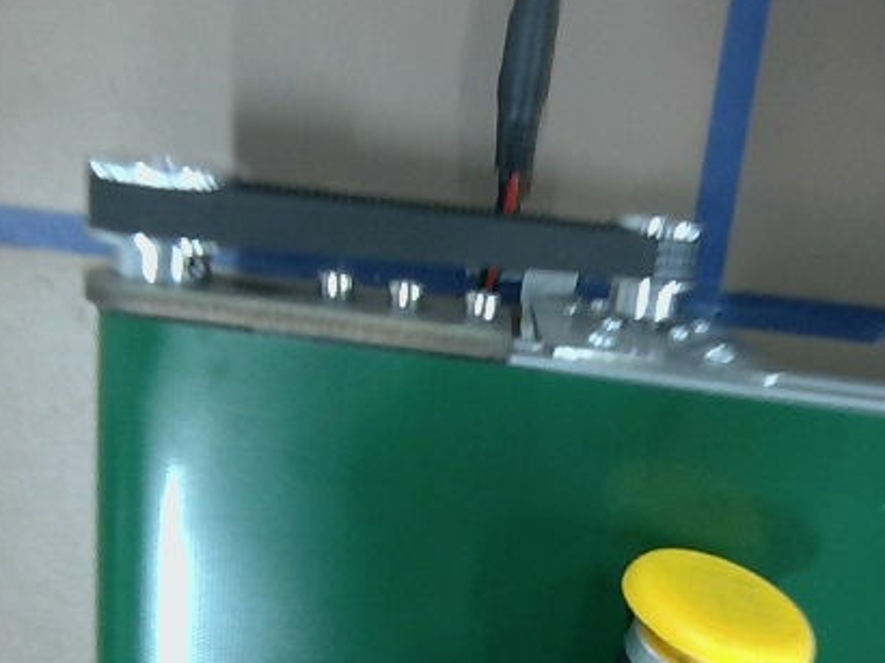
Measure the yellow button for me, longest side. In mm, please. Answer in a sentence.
I make the yellow button about 39 mm.

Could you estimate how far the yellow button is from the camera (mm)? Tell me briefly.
Roughly 193 mm.

